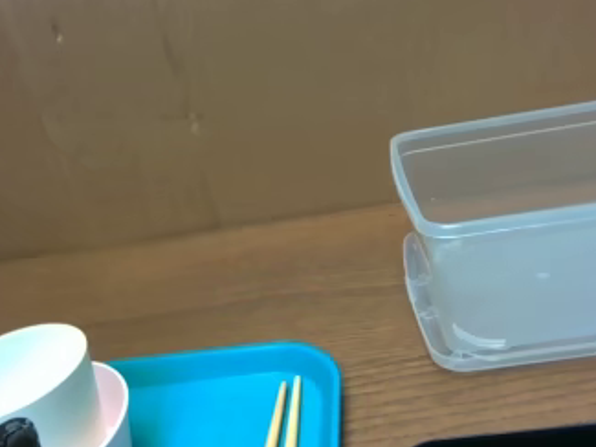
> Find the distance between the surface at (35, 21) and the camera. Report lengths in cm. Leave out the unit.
57.4
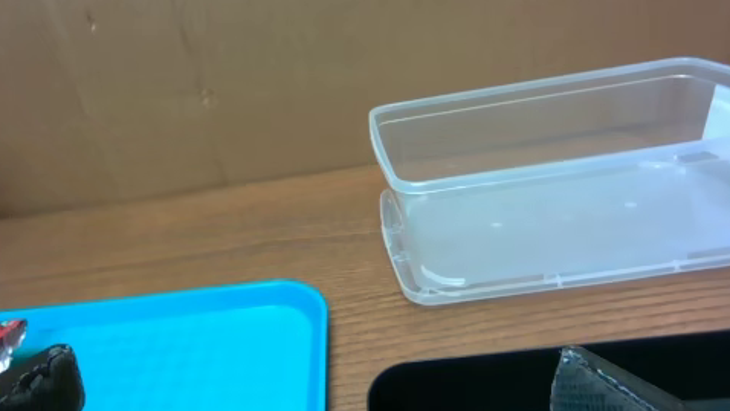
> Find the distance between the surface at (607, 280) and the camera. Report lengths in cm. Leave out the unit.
39.3
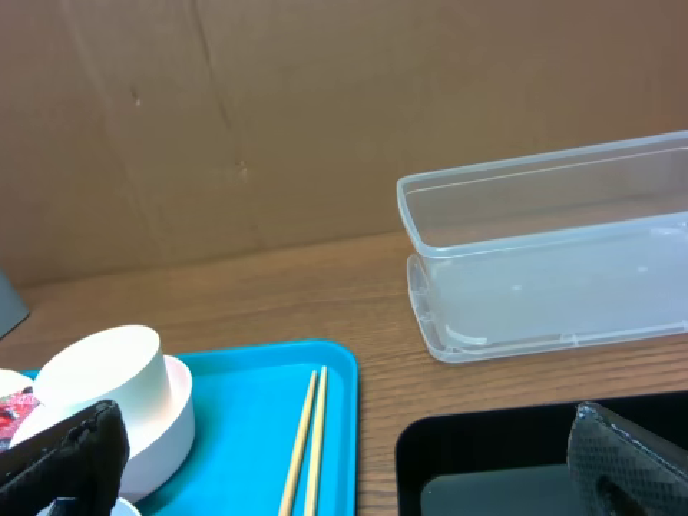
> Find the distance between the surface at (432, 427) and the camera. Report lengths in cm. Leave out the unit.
27.5
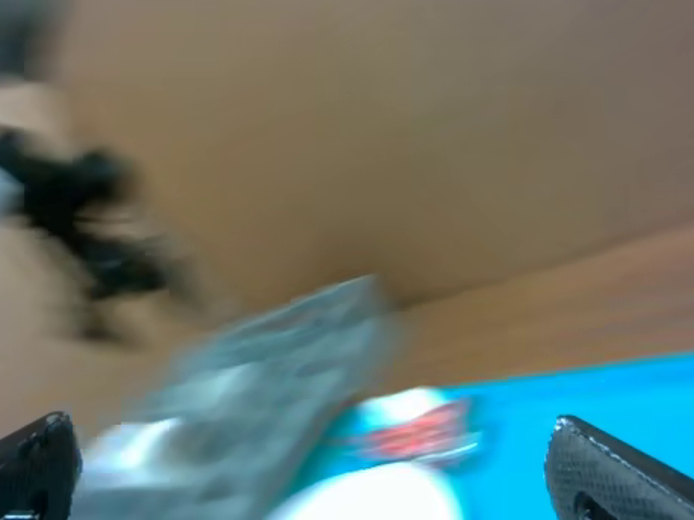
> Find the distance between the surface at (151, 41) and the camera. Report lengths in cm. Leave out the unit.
75.7
